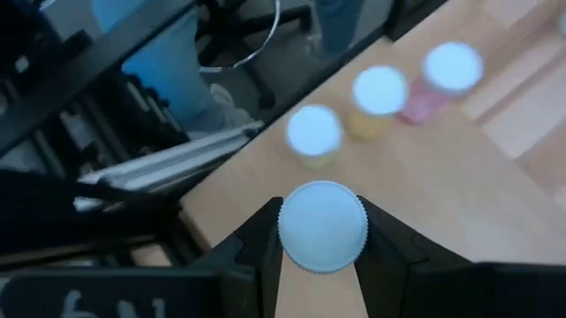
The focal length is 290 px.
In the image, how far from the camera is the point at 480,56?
0.249 meters

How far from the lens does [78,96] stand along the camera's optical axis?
0.082 metres

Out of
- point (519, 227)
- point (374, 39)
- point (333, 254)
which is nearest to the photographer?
point (333, 254)

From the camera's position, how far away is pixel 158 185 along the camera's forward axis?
18.6cm

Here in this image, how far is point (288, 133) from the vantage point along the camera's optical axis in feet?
0.477

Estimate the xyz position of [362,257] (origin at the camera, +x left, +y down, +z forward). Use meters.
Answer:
(-0.023, 0.030, 0.090)

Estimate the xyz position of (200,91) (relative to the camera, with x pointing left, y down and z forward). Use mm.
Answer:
(150, -122, 499)

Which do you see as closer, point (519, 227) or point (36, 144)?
point (519, 227)

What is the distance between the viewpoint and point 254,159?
20.6 centimetres

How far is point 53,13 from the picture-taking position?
0.284 metres

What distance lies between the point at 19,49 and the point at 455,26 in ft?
1.322

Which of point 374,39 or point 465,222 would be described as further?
point 374,39

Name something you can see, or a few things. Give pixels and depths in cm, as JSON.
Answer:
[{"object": "white-capped bottle", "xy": [322, 226], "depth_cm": 8.2}]

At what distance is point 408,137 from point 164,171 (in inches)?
6.52

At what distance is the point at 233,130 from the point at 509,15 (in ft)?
0.865

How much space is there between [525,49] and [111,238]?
348mm

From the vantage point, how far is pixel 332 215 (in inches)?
3.27

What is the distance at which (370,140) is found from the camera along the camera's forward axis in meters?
0.201
